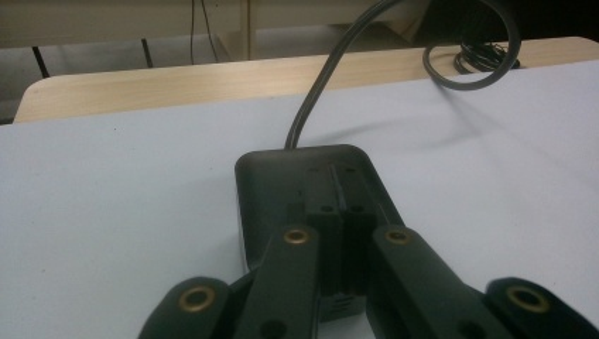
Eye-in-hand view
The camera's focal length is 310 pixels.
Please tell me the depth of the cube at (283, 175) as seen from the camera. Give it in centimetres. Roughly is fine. 12
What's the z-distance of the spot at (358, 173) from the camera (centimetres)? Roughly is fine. 10
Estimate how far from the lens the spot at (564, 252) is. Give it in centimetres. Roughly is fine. 19
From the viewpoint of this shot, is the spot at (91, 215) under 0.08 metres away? No
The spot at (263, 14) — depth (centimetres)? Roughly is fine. 130
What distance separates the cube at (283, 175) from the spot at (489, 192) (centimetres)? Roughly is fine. 17
